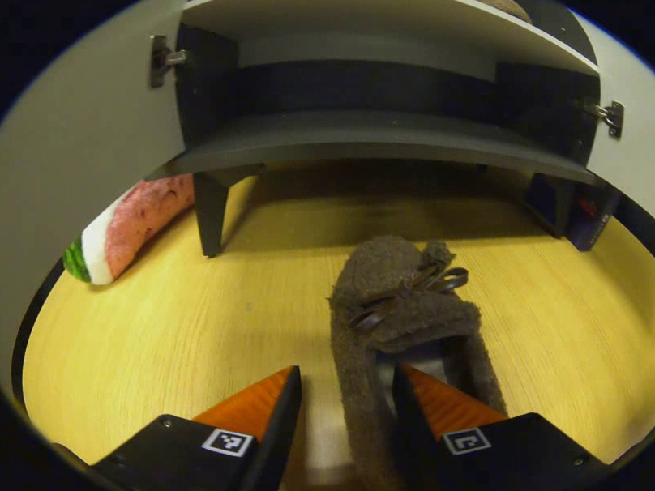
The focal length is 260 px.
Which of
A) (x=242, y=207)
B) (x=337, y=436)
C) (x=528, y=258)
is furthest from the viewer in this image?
(x=242, y=207)

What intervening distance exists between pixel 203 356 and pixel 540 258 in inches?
14.61

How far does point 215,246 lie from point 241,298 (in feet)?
0.263

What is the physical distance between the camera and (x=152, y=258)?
0.278 m

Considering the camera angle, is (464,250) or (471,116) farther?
(471,116)

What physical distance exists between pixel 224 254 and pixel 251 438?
0.234 metres

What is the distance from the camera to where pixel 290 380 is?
0.125 m

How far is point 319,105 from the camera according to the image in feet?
1.301

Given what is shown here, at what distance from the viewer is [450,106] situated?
0.380 meters

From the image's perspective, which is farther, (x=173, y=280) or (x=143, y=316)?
(x=173, y=280)

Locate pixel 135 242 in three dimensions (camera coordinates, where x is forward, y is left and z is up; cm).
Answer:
(25.7, 23.8, 0.9)

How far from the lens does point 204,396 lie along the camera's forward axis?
14.8 centimetres

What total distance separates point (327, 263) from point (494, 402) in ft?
0.636

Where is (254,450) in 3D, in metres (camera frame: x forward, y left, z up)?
(0.061, 0.028, -0.081)

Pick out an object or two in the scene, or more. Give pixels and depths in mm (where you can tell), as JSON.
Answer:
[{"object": "wooden floor", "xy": [168, 338], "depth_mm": 189}, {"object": "brown slipper", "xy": [399, 305]}]

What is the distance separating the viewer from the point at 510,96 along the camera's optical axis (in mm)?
312

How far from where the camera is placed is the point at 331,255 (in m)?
0.256

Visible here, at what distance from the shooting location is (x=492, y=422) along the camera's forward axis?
65 mm
